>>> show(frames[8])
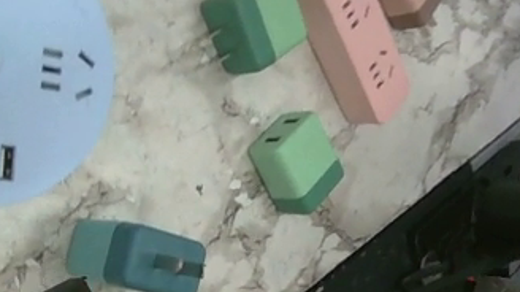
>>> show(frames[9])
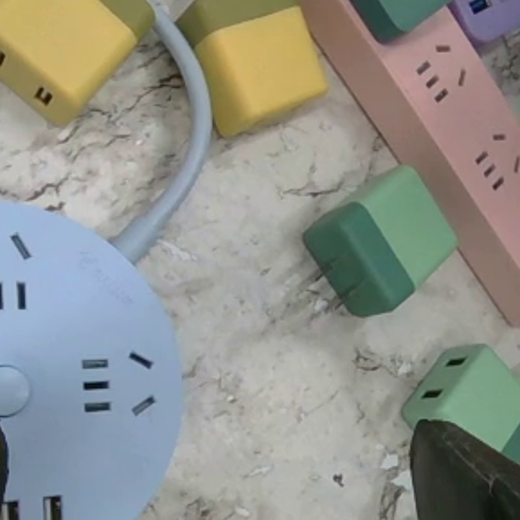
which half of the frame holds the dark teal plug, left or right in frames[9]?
right
